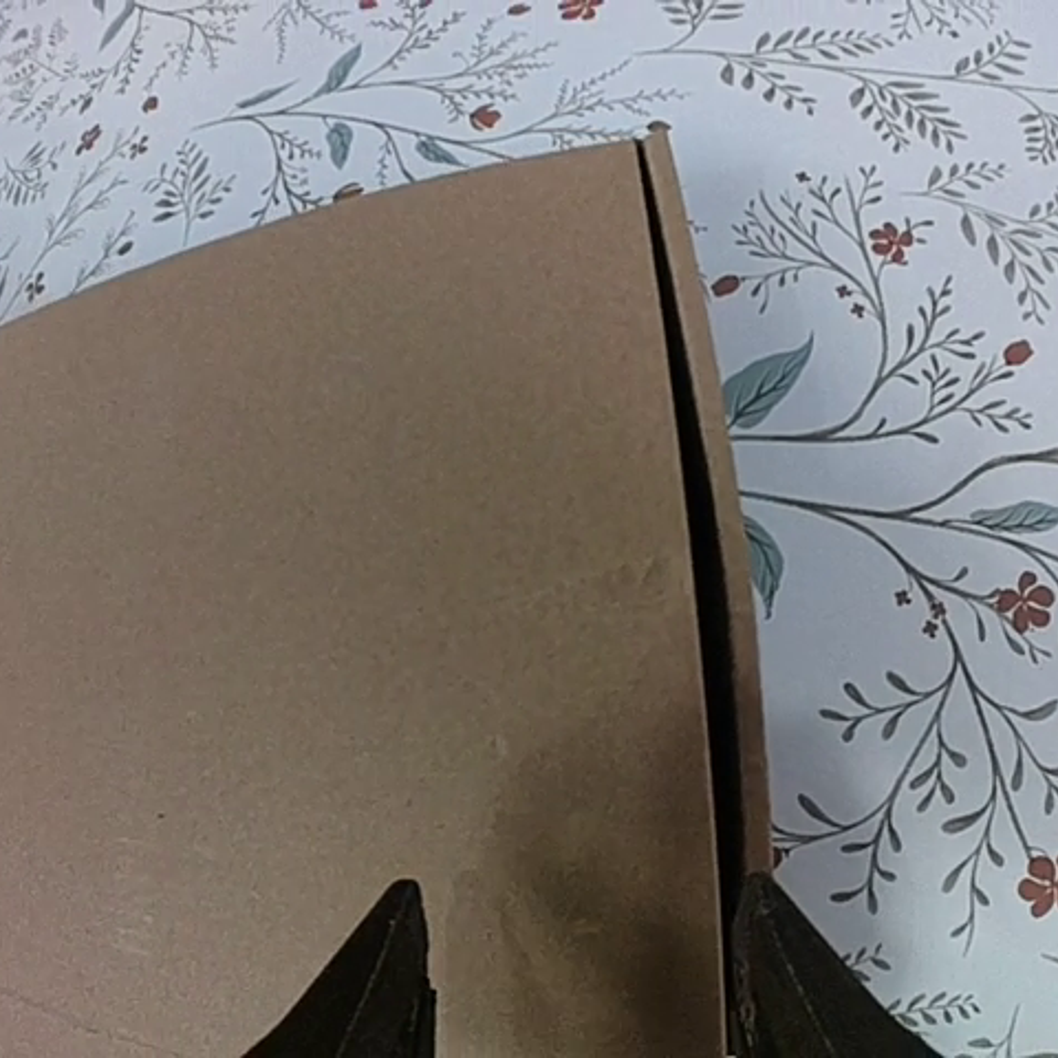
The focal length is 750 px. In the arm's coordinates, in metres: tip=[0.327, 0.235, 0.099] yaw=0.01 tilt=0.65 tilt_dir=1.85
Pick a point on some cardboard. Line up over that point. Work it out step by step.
Cardboard: at (305, 571)
Going straight down, the gripper lands at: (604, 872)
Gap right in the picture ≈ -0.055 m
Gap up in the picture ≈ 0.053 m
Picture right, in the arm's axes = (cos(yaw), sin(yaw)) = (cos(0.01), sin(0.01)) = (1.000, 0.010)
Picture up, in the arm's axes = (-sin(yaw), cos(yaw)) = (-0.010, 1.000)
Move = gap right * picture right + gap up * picture up = -0.055 * (1.000, 0.010) + 0.053 * (-0.010, 1.000) = (-0.056, 0.052) m
Goal = tip + move = (0.327, 0.235) + (-0.056, 0.052) = (0.271, 0.287) m
Distance to move = sqrt((-0.056)^2 + 0.052^2) = 0.076 m
Lined up before the move (within 0.02 m)? 0.076 >= 0.02, so no
